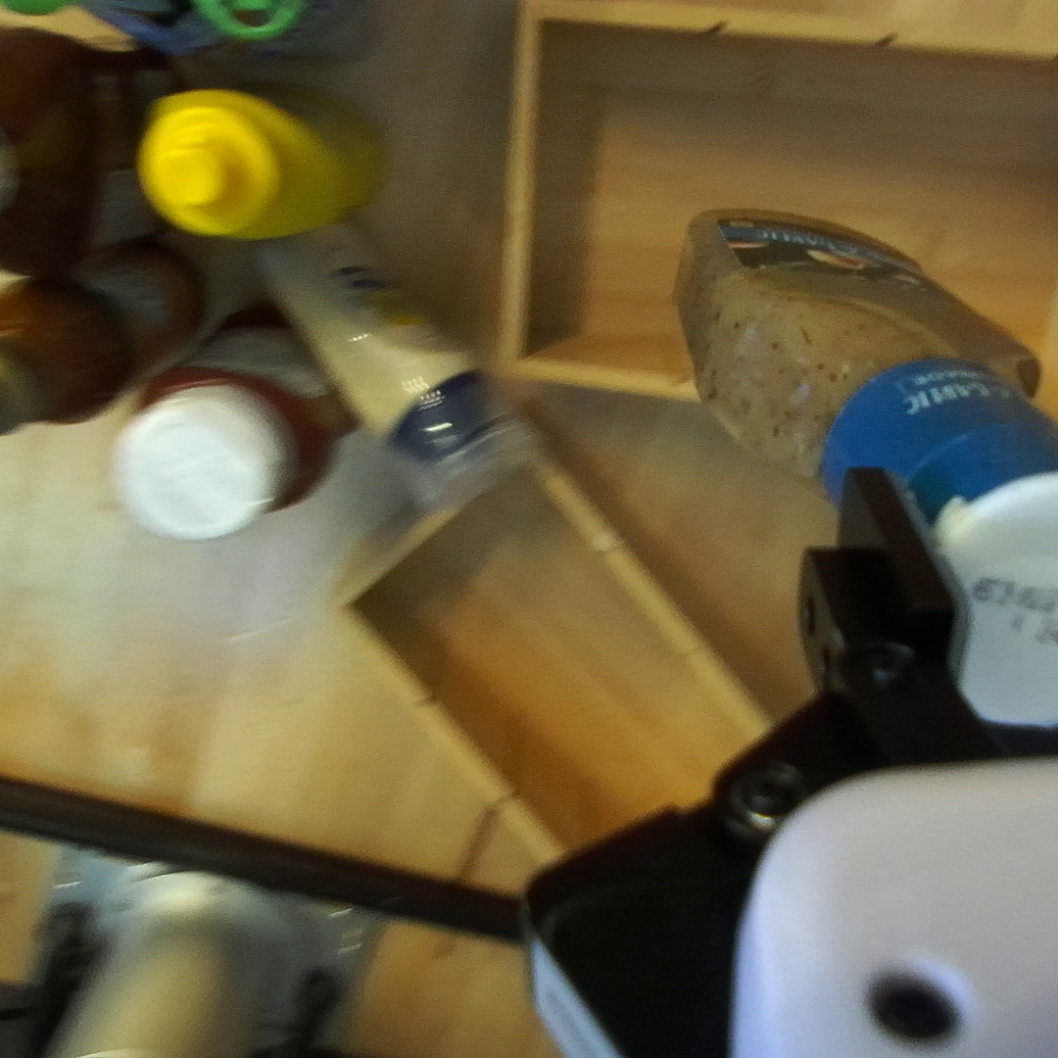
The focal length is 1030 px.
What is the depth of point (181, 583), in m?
0.537
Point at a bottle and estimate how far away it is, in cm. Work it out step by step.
Location: (239, 424)
Endpoints: (170, 370), (279, 509)
Apparent size = √((279 − 170)² + (509 − 370)²) = 177 px
Real size ≈ 6.6 cm
Distance = focal length × real size / apparent size = 1030 × 6.6 / 177 = 38.4 cm
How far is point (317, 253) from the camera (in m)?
0.431
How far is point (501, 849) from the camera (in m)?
0.618
